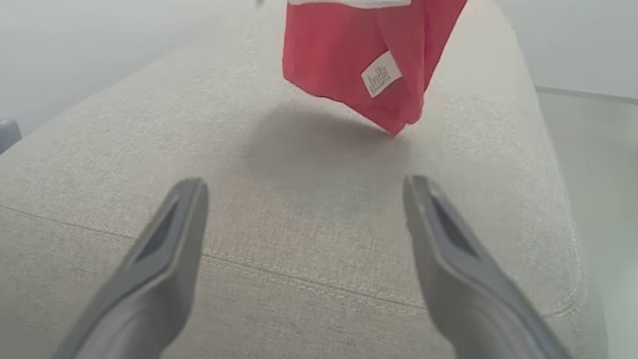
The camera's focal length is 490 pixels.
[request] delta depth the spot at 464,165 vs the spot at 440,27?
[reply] Around 8.2 centimeters
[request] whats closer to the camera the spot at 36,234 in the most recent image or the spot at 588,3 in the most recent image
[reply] The spot at 36,234 in the most recent image
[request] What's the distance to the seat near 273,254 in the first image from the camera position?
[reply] Around 35.6 centimeters
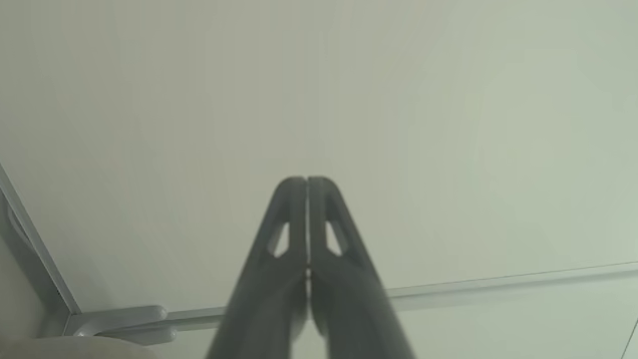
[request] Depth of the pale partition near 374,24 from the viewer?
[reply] Around 65.4 centimeters
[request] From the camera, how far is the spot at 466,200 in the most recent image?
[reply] Around 85.6 centimeters
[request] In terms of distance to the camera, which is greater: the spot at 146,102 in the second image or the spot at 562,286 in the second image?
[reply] The spot at 562,286 in the second image
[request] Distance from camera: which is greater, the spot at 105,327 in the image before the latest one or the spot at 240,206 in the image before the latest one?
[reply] The spot at 240,206 in the image before the latest one
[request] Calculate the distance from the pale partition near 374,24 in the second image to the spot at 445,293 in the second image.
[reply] Around 58.1 centimeters
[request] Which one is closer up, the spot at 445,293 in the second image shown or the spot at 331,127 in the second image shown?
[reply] The spot at 331,127 in the second image shown
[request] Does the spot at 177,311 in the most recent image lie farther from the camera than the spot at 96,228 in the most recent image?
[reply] Yes
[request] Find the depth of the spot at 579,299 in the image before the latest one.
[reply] Around 34.8 centimeters
